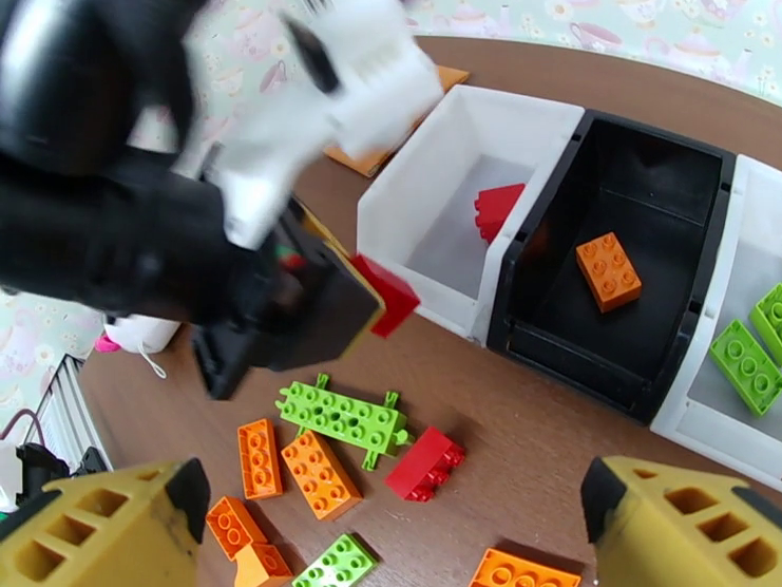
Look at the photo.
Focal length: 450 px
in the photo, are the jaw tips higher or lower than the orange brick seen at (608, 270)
lower
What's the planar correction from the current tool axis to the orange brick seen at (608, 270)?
right by 13.6 centimetres and down by 4.4 centimetres
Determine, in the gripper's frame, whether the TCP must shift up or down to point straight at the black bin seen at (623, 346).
down
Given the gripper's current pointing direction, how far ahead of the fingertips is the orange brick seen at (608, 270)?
19.3 centimetres
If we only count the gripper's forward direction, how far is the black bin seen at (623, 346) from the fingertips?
16.0 centimetres
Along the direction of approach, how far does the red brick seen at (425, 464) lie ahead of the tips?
11.5 centimetres
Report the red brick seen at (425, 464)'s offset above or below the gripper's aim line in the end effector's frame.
down by 13.7 centimetres
